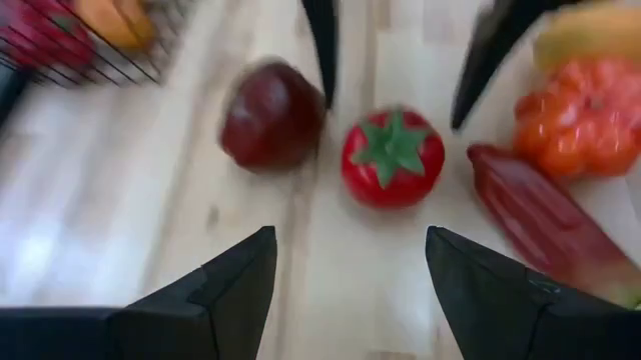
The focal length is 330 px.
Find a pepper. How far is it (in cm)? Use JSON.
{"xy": [562, 243], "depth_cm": 18.5}
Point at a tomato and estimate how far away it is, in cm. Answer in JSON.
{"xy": [393, 159], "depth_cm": 19.4}
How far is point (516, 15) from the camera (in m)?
0.15
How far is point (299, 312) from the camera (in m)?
0.23
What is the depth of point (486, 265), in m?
0.07
